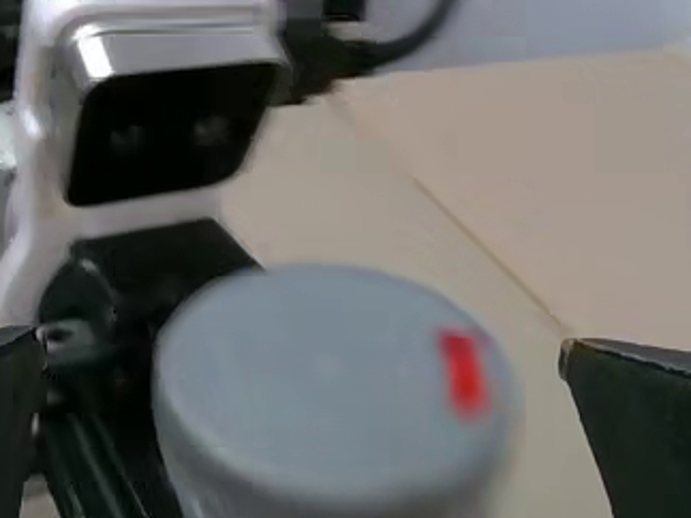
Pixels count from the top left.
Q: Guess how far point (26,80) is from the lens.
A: Around 0.167 meters
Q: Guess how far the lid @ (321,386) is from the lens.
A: Around 0.101 meters
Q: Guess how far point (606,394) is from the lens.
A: Around 0.097 meters
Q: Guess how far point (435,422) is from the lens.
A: Around 0.099 meters
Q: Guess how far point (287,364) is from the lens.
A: Around 0.104 meters
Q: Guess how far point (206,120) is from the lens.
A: Around 0.165 meters
